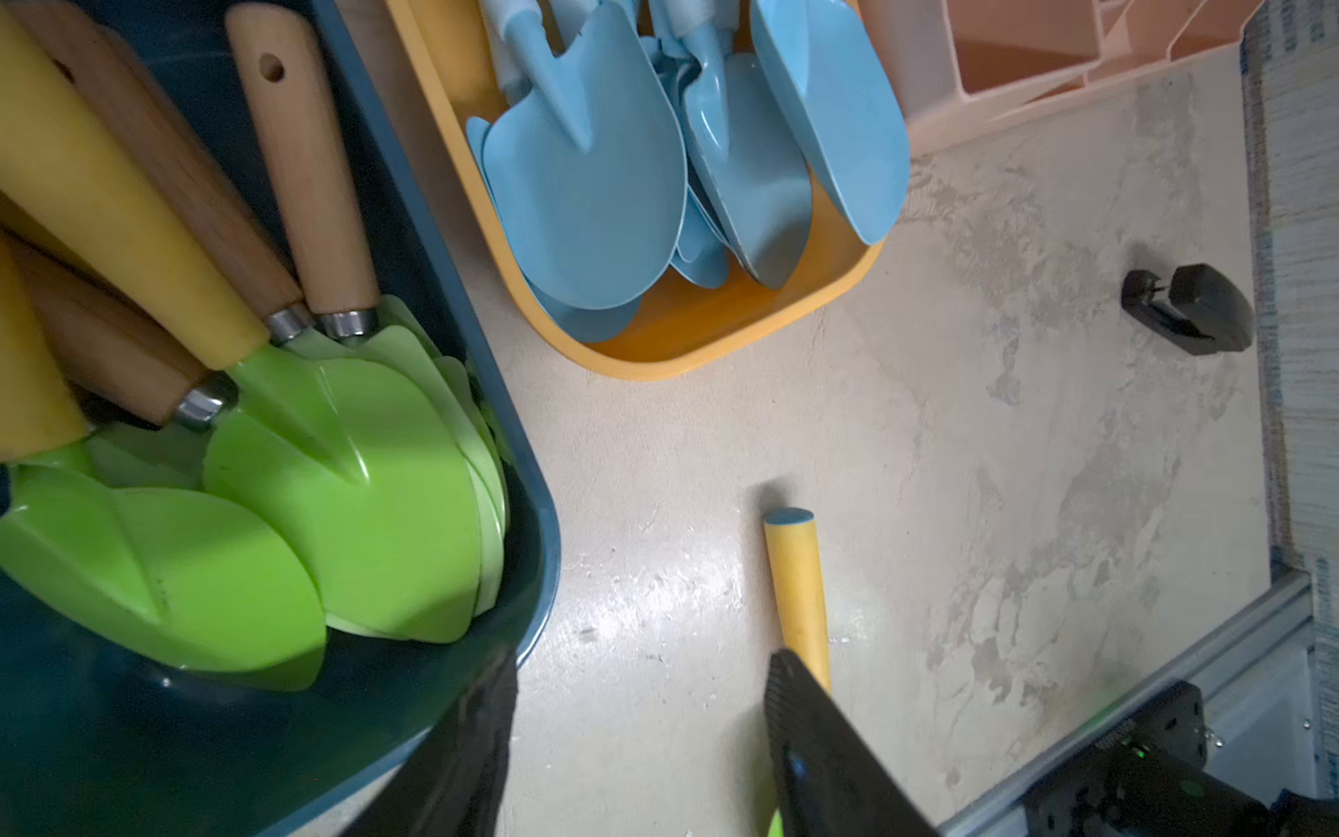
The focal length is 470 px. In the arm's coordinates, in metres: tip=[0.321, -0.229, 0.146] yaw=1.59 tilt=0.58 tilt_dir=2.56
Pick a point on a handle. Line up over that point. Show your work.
Handle: at (276, 50)
Where the gripper would land: (554, 525)
Error right in the picture ≈ -0.085 m
Error up in the picture ≈ 0.146 m
Picture right, in the arm's axes = (cos(yaw), sin(yaw)) = (cos(1.59), sin(1.59)) = (-0.019, 1.000)
Picture up, in the arm's axes = (-sin(yaw), cos(yaw)) = (-1.000, -0.019)
Move = error right × picture right + error up × picture up = -0.085 × (-0.019, 1.000) + 0.146 × (-1.000, -0.019) = (-0.144, -0.088) m
New position = tip + move = (0.321, -0.229) + (-0.144, -0.088) = (0.177, -0.317) m
Distance to move = √((-0.144)² + (-0.088)²) = 0.169 m
Lined up before moving (within 0.02 m)? 0.169 ≥ 0.02, so no
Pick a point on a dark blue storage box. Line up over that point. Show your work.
Dark blue storage box: at (137, 751)
Where the gripper would land: (554, 525)
Error right in the picture ≈ -0.136 m
Error up in the picture ≈ -0.052 m
Picture right, in the arm's axes = (cos(yaw), sin(yaw)) = (cos(1.59), sin(1.59)) = (-0.019, 1.000)
Picture up, in the arm's axes = (-sin(yaw), cos(yaw)) = (-1.000, -0.019)
Move = error right × picture right + error up × picture up = -0.136 × (-0.019, 1.000) + (-0.052) × (-1.000, -0.019) = (0.055, -0.135) m
New position = tip + move = (0.321, -0.229) + (0.055, -0.135) = (0.376, -0.364) m
Distance to move = √(0.055² + (-0.135)²) = 0.146 m
Lined up before moving (within 0.02 m)? 0.146 ≥ 0.02, so no
